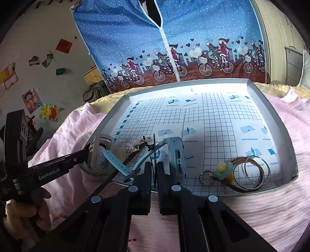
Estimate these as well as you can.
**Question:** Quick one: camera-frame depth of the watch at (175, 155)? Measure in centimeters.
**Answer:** 12.0 centimeters.

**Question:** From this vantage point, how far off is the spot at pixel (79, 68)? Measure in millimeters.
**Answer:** 1767 millimeters.

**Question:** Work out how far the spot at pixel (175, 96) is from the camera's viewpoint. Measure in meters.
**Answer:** 0.286 meters.

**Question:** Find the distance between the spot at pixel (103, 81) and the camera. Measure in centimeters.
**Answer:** 117.9 centimeters.

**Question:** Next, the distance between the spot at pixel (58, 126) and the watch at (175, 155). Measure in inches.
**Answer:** 85.5 inches.

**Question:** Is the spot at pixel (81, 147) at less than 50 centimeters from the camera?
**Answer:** Yes.

